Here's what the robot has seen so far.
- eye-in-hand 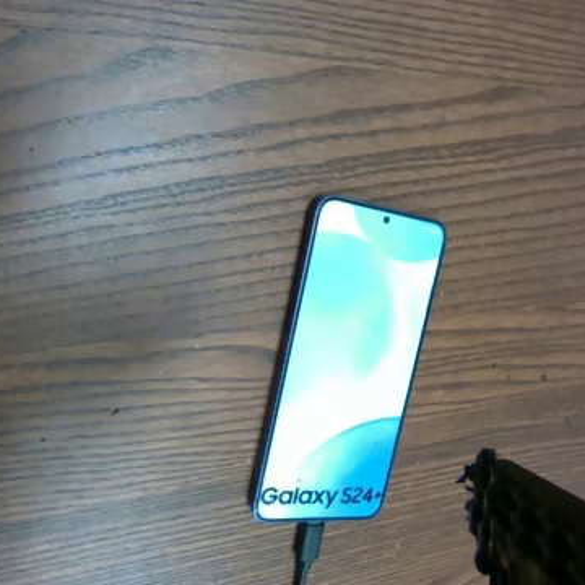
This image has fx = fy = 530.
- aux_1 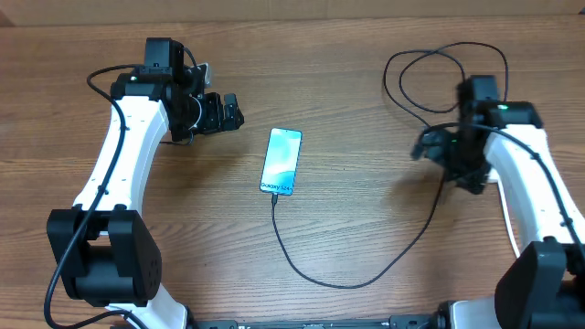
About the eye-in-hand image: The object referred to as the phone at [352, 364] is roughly 15.7 centimetres long.
